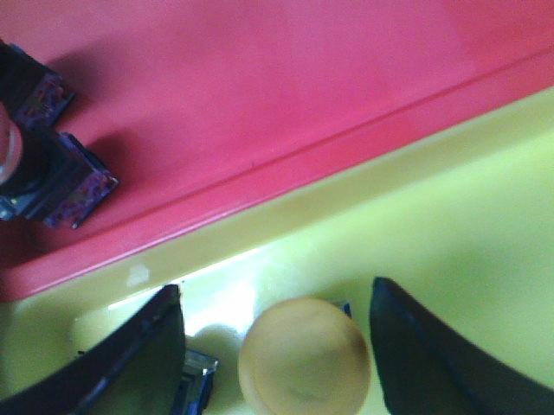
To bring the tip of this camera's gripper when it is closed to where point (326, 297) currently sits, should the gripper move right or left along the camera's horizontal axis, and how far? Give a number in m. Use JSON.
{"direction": "right", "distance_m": 0.021}

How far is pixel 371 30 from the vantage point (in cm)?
22.0

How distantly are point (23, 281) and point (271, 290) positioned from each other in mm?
107

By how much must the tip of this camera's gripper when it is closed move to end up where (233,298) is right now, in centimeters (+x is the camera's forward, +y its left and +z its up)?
(8.5, 2.2, -1.6)

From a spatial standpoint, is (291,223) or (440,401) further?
(291,223)

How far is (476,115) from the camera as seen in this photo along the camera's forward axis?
6.88 inches

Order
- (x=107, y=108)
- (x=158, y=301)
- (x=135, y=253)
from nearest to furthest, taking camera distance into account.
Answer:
(x=158, y=301), (x=135, y=253), (x=107, y=108)

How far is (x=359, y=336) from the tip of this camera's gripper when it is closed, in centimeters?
2.6

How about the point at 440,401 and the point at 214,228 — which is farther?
the point at 214,228

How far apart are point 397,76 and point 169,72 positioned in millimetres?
118

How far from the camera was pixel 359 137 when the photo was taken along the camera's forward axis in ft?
0.59

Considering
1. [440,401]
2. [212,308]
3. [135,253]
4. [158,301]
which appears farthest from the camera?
[212,308]

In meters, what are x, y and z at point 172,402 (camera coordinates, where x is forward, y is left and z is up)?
(0.102, 0.024, -0.049)

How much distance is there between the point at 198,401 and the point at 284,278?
6.3cm

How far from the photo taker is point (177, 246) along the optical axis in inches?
7.28

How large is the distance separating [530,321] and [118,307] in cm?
18.7

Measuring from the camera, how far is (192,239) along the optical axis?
0.18 metres

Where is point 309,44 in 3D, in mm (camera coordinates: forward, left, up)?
(222, -18, 80)

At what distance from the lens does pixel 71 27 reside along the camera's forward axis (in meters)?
0.24

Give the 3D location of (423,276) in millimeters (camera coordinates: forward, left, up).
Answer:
(194, -68, -36)

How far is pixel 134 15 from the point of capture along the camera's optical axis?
23.7cm

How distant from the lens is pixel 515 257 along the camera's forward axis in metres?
0.19

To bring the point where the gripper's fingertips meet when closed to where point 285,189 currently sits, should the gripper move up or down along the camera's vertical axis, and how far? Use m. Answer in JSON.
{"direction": "up", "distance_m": 0.035}

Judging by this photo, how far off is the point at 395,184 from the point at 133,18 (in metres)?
0.17

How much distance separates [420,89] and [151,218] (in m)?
0.14

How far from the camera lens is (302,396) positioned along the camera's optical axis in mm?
121

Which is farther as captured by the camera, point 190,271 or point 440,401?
point 190,271
